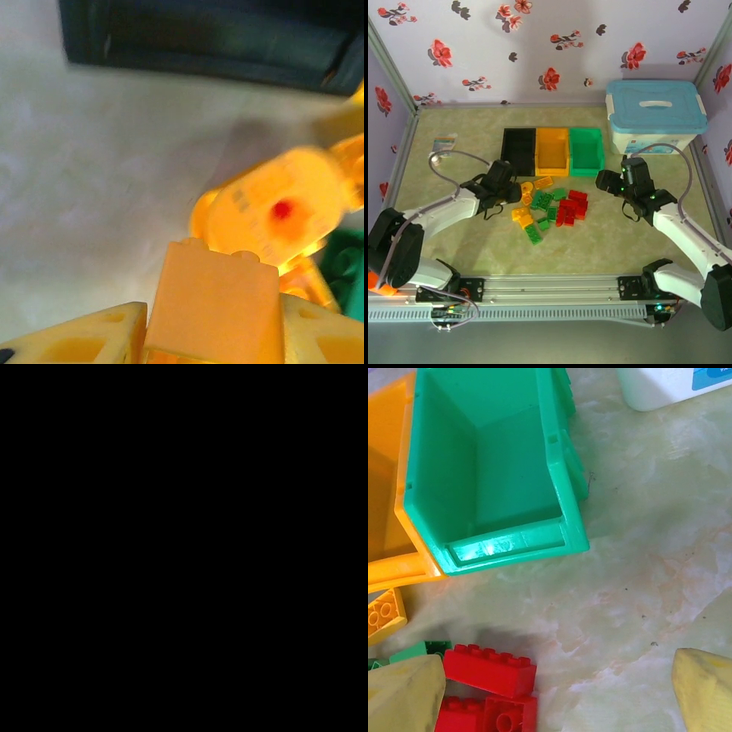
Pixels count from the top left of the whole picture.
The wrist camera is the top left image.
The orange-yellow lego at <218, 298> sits 8.4 cm from the camera.
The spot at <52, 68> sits 15.2 cm from the camera.
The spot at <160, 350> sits 7.6 cm from the camera.
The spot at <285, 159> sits 13.3 cm from the camera.
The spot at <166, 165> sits 15.7 cm from the camera.
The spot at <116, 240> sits 14.9 cm from the camera.
